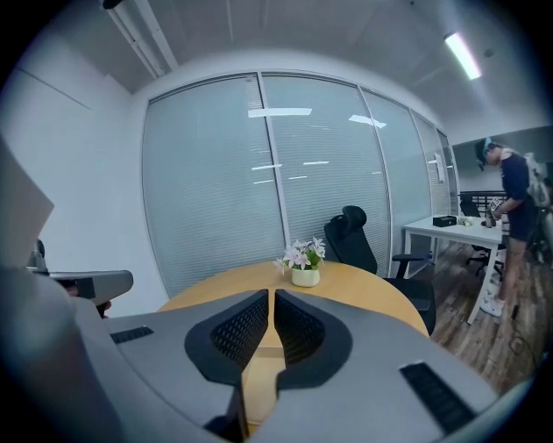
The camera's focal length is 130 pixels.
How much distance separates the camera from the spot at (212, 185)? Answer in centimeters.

83.1 centimeters.

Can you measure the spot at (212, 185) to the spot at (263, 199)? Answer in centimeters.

36.2 centimeters.

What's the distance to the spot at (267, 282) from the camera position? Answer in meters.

0.598 meters.

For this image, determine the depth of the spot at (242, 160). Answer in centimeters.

84.5 centimeters.

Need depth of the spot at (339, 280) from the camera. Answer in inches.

20.3 inches.

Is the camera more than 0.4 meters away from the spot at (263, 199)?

Yes.

